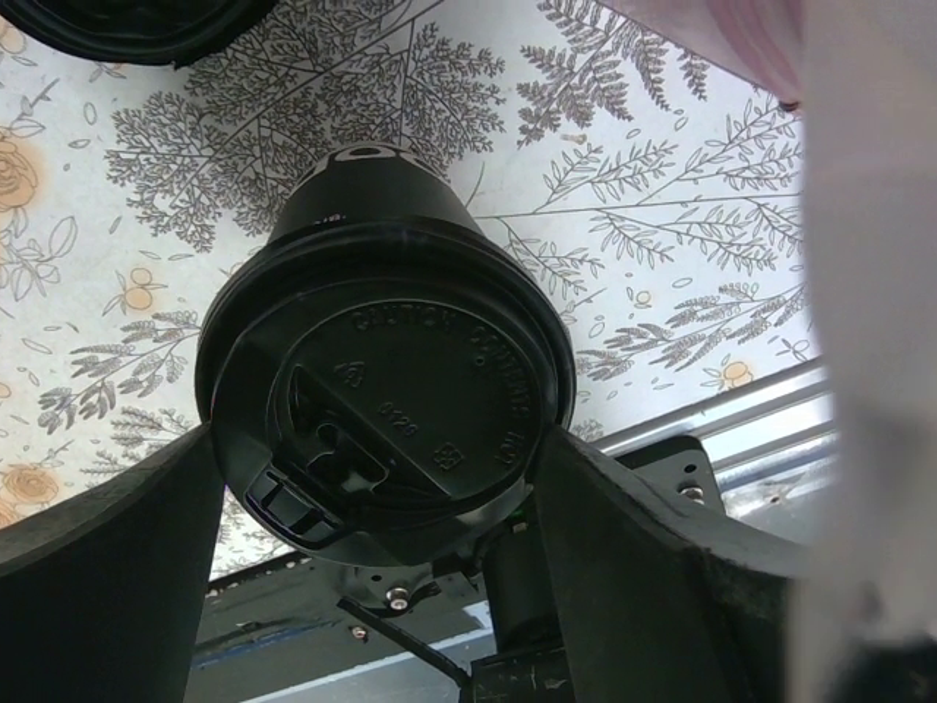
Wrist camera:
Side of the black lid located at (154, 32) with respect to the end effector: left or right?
That's left.
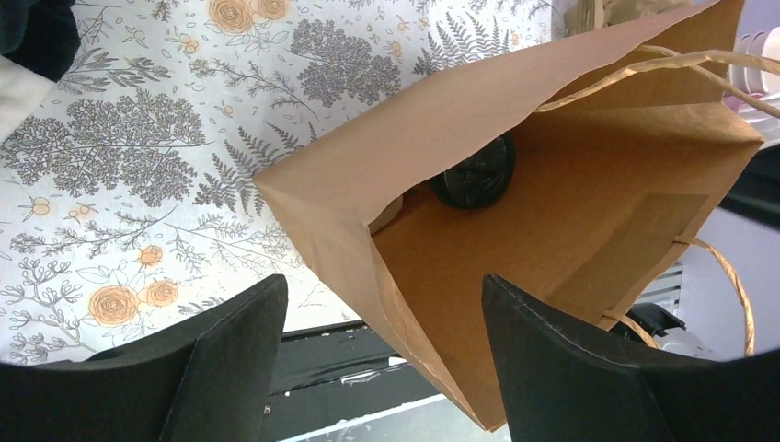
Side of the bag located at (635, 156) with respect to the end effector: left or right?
That's right.
